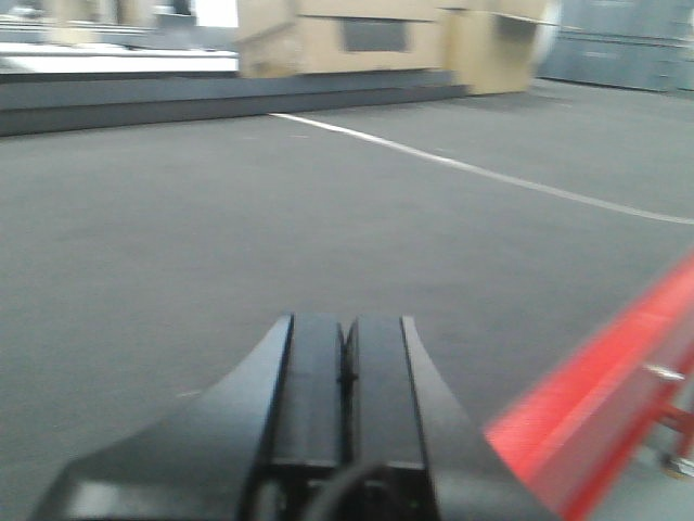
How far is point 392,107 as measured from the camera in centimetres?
140.3

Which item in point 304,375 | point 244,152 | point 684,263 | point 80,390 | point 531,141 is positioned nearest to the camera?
point 304,375

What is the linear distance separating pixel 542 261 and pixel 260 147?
0.536 metres

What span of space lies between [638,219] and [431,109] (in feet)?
2.733

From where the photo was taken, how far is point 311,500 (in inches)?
3.17

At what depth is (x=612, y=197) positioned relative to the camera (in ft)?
2.483

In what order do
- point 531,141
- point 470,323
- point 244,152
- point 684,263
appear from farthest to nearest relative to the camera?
point 531,141, point 244,152, point 684,263, point 470,323

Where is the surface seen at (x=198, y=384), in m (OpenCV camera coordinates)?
(-0.085, 0.094, 0.329)

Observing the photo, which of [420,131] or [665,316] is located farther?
[420,131]

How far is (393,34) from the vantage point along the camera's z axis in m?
1.390

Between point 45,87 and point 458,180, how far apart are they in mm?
693

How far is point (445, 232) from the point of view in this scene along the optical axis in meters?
0.591

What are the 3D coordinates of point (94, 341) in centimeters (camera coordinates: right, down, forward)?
(-16.4, 7.5, 36.3)

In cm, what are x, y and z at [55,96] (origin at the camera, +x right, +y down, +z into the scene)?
(-46.6, -22.5, 89.2)

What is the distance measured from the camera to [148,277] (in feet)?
1.497

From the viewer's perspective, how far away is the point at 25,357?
0.342 m

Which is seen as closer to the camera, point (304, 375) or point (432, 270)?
point (304, 375)

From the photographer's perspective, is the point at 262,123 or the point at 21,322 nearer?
the point at 21,322

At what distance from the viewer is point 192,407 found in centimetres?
9.4

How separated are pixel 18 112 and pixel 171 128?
247 millimetres

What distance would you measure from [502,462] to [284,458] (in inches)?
1.32

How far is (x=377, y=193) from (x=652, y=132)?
916mm

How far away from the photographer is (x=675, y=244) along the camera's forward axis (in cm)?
59.8
